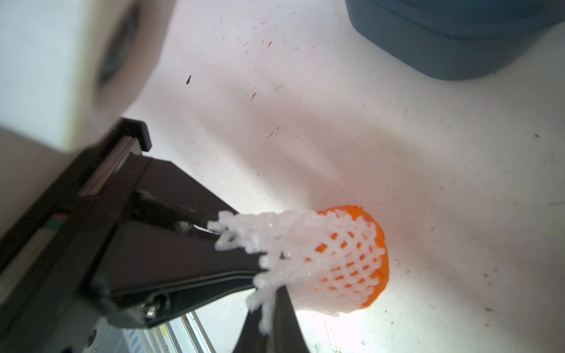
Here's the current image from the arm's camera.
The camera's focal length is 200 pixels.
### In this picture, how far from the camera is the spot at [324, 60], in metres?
0.208

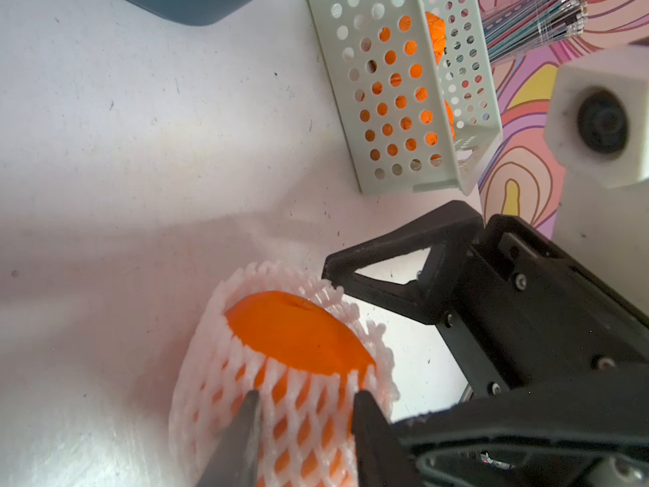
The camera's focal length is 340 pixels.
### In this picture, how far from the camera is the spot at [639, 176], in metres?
0.108

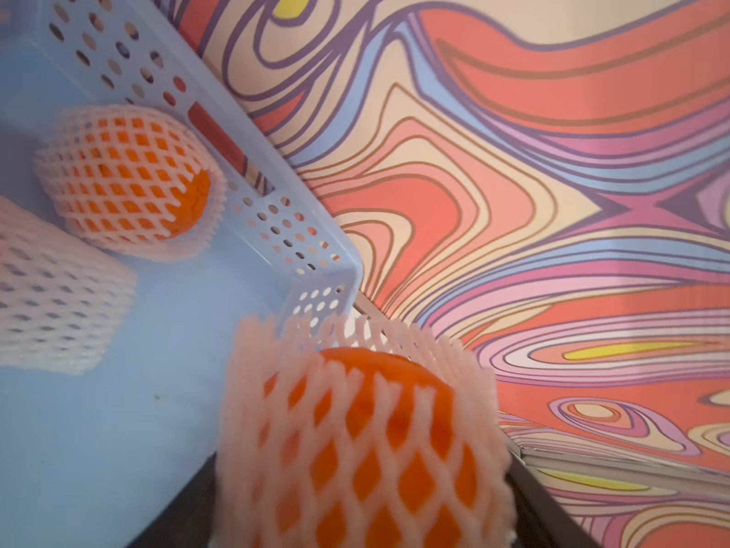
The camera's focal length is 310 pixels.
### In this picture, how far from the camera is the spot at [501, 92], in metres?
0.206

